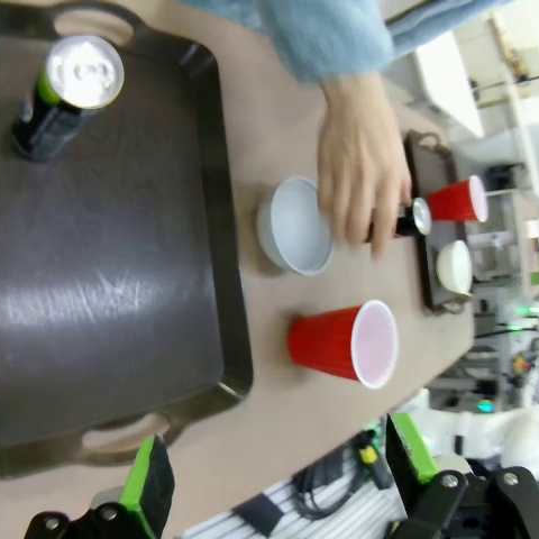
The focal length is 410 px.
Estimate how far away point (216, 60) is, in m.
0.45
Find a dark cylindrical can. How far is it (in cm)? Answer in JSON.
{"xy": [80, 79], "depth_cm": 21.3}
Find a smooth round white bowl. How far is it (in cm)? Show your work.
Pixel: (292, 230)
Edges: (279, 185), (306, 274)
Size in the image = sqrt((306 - 279)^2 + (274 - 185)^2) = 93 px
Physical size ≈ 10.8 cm
Distance from the camera = focal length * physical size / size in the image = 410 * 10.8 / 93 = 47.6 cm
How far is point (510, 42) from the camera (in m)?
3.31
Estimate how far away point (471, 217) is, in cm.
74.0
